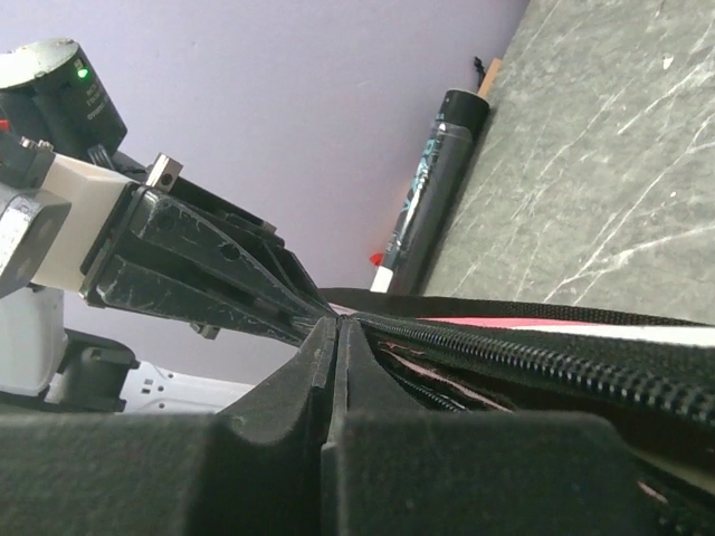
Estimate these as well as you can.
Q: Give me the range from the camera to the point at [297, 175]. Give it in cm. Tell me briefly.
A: It's 76 centimeters away.
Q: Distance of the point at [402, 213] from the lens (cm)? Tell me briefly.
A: 71 centimeters from the camera.
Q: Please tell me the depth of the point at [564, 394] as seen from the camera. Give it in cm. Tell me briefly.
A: It's about 8 centimeters away.
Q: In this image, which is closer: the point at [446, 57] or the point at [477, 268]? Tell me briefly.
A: Should be the point at [477, 268].
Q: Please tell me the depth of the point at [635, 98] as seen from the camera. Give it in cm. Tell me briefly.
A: 45 centimeters, roughly.
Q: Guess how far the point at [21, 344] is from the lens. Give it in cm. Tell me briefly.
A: 40 centimeters, roughly.
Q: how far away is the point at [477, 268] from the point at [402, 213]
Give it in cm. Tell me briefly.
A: Close to 16 centimeters.
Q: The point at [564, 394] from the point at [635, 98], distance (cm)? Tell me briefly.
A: About 47 centimeters, straight-line.
